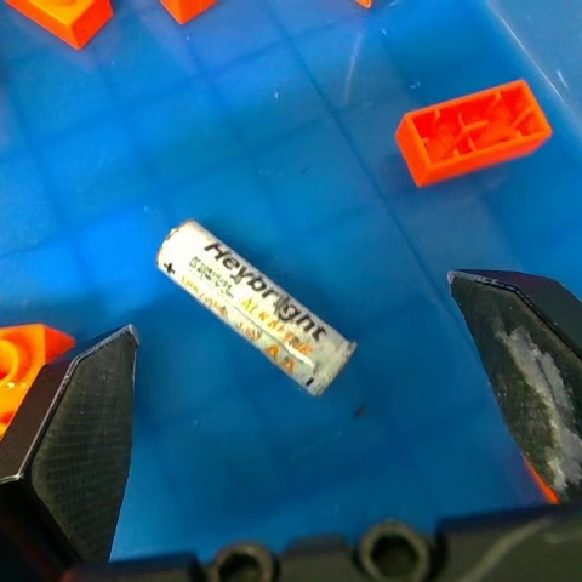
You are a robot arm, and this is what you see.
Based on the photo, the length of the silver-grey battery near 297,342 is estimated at 5 centimeters.
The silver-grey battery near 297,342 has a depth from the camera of 10 centimeters.
